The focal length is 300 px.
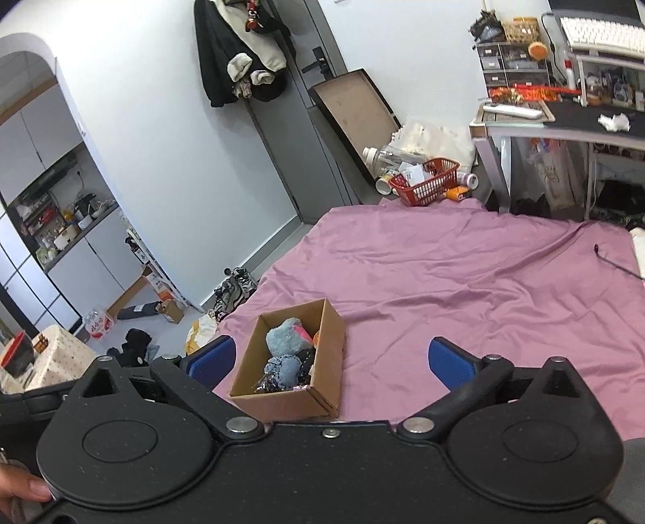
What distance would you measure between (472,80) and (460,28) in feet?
0.672

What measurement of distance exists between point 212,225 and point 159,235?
31.5cm

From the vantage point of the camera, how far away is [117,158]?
1.137 meters

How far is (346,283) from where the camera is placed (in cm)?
68.2

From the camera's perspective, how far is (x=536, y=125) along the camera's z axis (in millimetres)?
482

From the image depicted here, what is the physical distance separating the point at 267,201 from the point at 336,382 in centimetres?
158.1

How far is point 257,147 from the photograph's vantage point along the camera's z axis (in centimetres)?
172.3

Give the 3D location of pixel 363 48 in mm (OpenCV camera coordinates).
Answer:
(135, -886, 994)

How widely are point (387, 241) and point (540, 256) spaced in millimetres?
374

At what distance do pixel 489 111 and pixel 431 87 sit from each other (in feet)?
1.515

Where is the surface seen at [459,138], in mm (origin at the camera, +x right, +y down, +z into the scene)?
(473, -470, 965)

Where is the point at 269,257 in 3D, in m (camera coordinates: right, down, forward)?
(-0.386, -0.051, 1.879)

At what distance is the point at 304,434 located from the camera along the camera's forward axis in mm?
55

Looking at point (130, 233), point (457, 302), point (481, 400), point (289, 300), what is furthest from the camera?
point (130, 233)

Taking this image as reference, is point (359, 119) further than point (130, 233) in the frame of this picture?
No

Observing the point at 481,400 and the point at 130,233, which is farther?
the point at 130,233

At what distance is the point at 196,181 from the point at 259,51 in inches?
30.18

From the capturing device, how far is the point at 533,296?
17.40 inches

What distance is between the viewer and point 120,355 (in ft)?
4.036

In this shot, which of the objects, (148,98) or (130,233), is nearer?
(148,98)

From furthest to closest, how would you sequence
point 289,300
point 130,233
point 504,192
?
point 130,233, point 504,192, point 289,300

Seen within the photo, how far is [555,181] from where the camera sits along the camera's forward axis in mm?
737

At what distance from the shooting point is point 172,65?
1.179 metres
